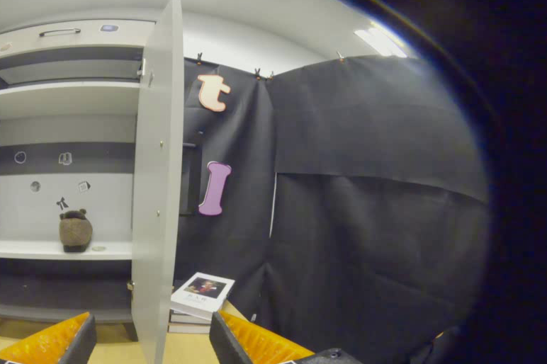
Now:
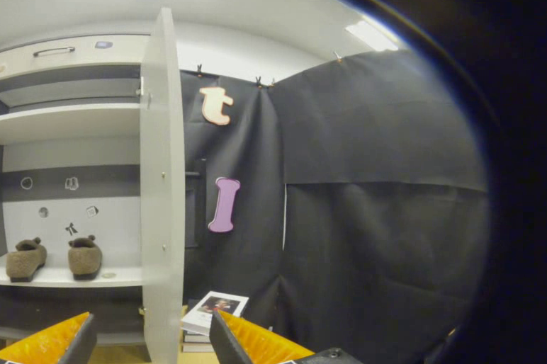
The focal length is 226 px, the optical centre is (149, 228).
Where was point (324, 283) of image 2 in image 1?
[310, 272]
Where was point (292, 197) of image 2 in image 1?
[282, 186]
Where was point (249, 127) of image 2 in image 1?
[244, 116]
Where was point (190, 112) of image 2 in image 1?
[187, 96]
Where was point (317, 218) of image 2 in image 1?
[306, 208]
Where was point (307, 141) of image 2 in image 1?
[301, 133]
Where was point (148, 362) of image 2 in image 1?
[135, 342]
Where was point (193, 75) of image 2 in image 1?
[193, 62]
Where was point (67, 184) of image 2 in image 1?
[61, 159]
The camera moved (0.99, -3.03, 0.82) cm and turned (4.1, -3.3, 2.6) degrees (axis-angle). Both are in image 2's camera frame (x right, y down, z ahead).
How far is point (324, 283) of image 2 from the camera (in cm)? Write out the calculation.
Match in image 1: (310, 272)
Lens distortion: too large to triangulate
Depth ≈ 80.2 cm
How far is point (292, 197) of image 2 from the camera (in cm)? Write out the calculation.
Match in image 1: (282, 186)
Lens distortion: too large to triangulate
Depth ≈ 101.0 cm
